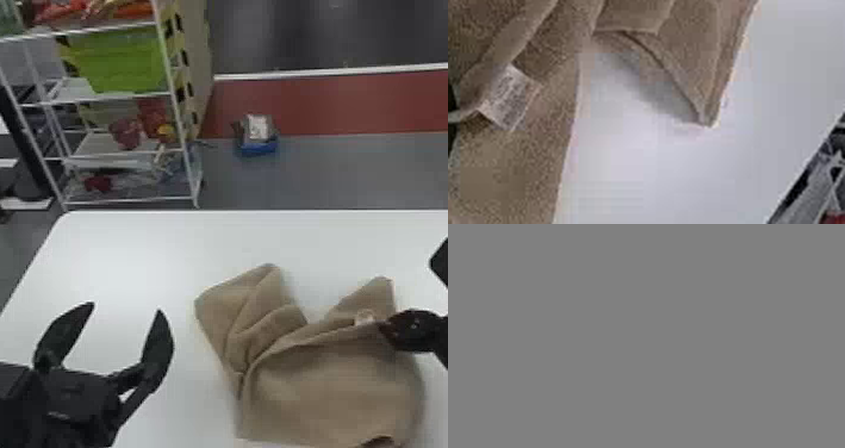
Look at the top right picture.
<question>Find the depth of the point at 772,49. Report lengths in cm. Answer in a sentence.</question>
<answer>I'd estimate 42.2 centimetres.</answer>
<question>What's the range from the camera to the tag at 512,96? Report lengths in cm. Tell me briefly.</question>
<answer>20.9 centimetres.</answer>
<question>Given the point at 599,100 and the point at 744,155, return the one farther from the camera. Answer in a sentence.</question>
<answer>That would be the point at 744,155.</answer>
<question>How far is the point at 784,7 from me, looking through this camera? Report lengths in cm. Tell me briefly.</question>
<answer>Looks like 42.7 centimetres.</answer>
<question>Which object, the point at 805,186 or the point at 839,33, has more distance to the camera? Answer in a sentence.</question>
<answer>The point at 805,186, it's more distant.</answer>
